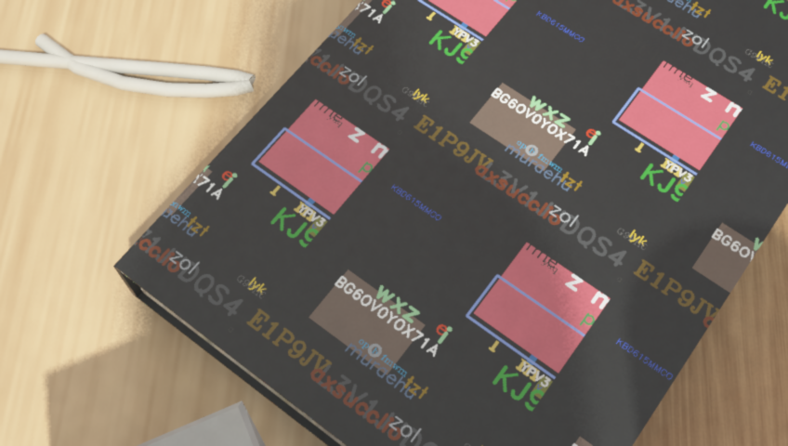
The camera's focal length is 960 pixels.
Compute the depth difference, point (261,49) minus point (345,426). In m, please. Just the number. 0.066
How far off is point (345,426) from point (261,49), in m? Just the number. 0.121
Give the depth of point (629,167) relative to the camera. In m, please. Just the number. 0.248
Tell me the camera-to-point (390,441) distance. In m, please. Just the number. 0.219
